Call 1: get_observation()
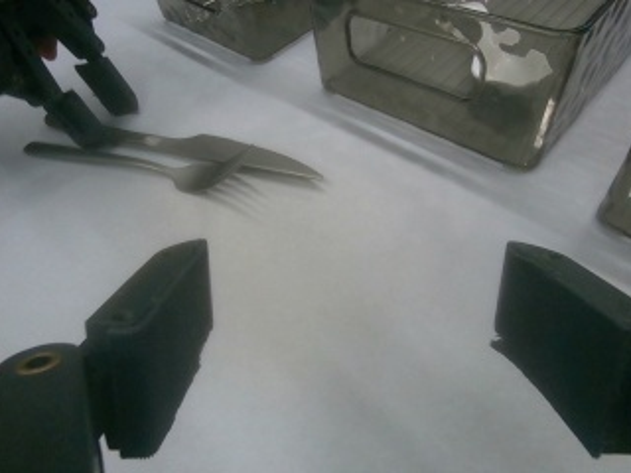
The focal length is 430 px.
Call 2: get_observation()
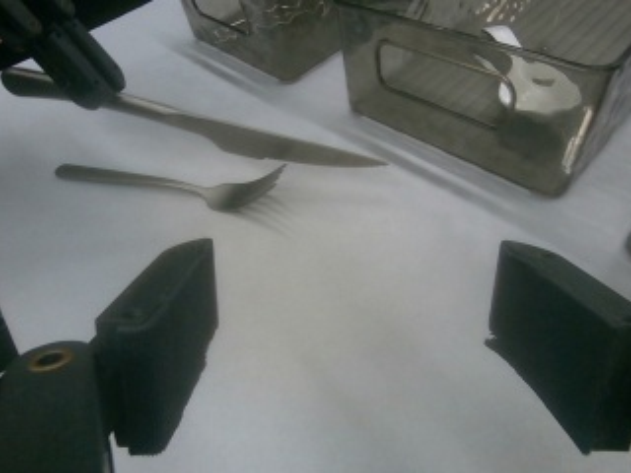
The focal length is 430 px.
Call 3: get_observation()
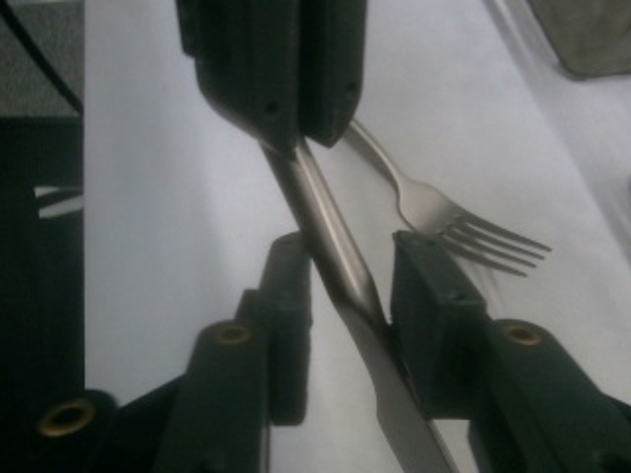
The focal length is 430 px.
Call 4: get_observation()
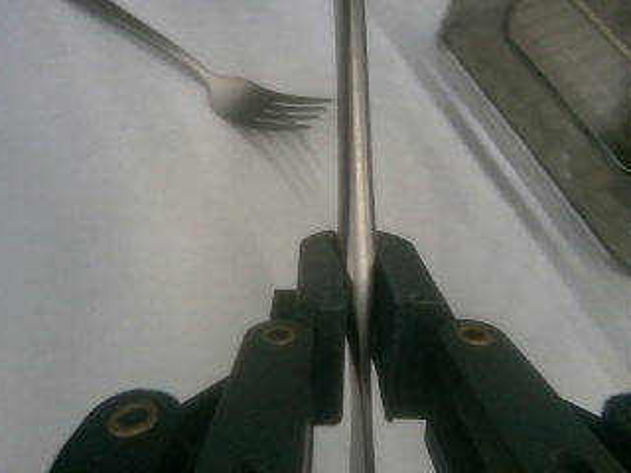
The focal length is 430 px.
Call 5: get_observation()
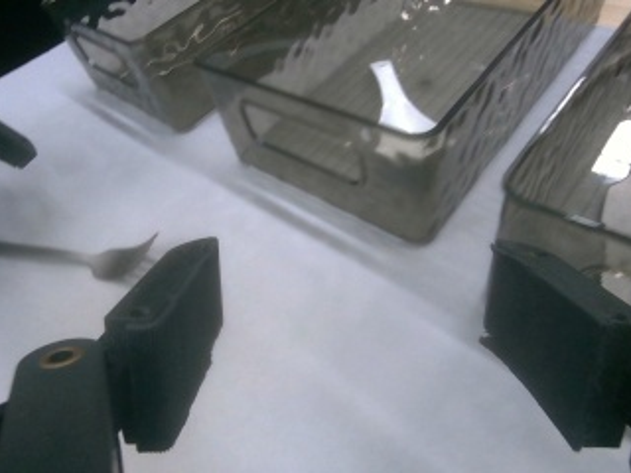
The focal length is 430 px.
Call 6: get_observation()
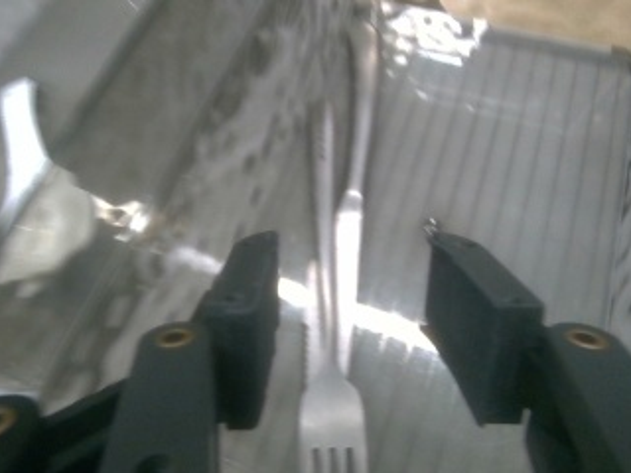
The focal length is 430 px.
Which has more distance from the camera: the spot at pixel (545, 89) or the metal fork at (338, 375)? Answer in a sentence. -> The spot at pixel (545, 89) is farther.
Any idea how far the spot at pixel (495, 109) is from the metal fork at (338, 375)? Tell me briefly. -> Estimated: 0.148 meters.
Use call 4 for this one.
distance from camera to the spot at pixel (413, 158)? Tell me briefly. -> About 0.191 meters.
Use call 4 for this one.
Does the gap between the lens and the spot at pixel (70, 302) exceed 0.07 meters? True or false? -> True.
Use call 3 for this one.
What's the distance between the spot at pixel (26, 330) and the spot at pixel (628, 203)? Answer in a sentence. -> It comes to 0.293 meters.
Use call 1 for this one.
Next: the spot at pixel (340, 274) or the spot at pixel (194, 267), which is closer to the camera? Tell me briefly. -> The spot at pixel (194, 267), I think.
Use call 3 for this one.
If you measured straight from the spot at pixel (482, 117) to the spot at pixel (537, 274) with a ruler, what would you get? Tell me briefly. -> roughly 0.082 meters
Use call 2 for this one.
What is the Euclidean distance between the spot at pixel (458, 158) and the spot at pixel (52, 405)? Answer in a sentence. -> My estimate is 0.244 meters.
